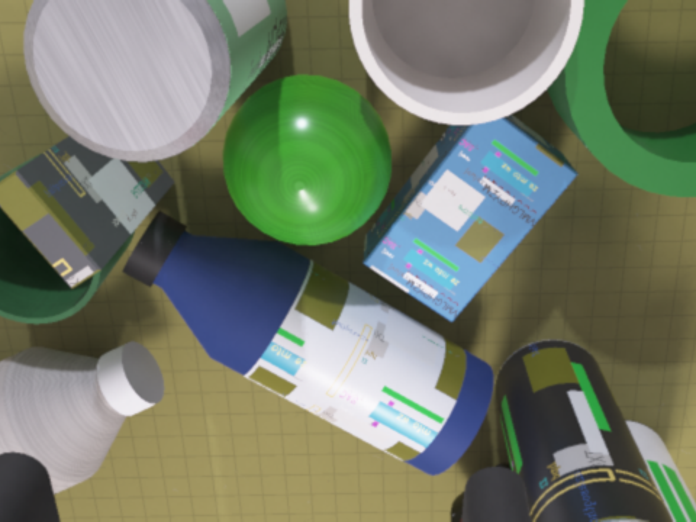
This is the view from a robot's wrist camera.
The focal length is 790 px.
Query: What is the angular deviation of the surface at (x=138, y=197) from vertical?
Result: around 0°
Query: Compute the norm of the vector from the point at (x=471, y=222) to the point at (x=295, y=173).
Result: around 8 centimetres
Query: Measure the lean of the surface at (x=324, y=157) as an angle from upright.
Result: around 67°
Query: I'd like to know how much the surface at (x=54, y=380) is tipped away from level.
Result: around 64°
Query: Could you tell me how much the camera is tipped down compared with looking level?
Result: around 67°
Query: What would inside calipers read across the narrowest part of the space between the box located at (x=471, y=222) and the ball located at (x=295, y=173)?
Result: around 1 centimetre
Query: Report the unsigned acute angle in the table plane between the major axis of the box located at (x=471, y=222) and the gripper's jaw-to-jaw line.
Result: around 55°
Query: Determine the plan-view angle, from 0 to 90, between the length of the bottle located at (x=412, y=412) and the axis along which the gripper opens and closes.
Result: around 32°
